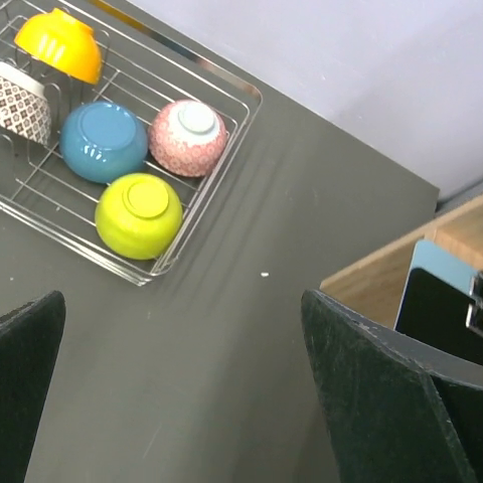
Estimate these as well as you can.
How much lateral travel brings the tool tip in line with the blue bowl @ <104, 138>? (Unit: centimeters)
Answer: left by 10.5
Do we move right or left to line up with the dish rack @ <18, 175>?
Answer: left
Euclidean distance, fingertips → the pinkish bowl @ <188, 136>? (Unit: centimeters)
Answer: 39.9
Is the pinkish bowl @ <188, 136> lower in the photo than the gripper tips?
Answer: no
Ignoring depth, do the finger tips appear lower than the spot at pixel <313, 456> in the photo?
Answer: no
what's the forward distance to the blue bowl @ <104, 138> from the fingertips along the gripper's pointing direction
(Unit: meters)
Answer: 0.336
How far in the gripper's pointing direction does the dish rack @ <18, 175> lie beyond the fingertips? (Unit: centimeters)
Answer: 32.1
